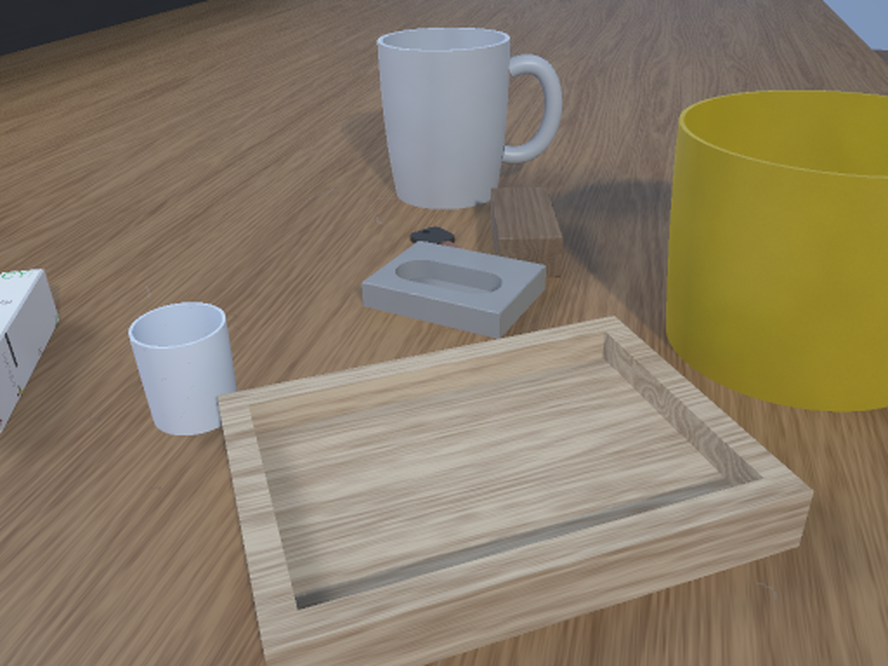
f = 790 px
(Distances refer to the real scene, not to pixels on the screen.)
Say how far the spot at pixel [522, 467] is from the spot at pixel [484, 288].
13 cm.

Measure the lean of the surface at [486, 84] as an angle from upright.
1 degree.

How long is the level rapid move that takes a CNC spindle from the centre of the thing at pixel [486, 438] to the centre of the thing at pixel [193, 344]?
11 cm.

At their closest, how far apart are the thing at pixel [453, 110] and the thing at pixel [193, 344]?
18 cm.

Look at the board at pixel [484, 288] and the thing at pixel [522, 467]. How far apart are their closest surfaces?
3 cm.

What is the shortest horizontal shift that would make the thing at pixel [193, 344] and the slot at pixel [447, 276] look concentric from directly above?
12 cm.

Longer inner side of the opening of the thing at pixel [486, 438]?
12 cm.

